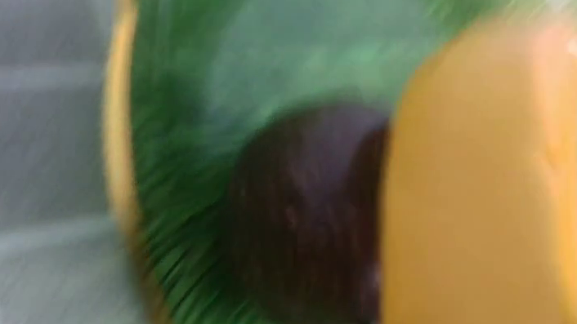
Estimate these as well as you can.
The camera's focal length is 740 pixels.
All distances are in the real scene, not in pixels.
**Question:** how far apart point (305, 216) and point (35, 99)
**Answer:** 0.087 m.

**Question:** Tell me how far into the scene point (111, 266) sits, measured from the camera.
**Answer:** 0.211 m.

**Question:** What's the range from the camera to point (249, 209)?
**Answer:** 0.193 m.

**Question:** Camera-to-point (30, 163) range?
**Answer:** 0.202 m.

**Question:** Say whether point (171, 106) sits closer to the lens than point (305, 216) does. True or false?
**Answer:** False.

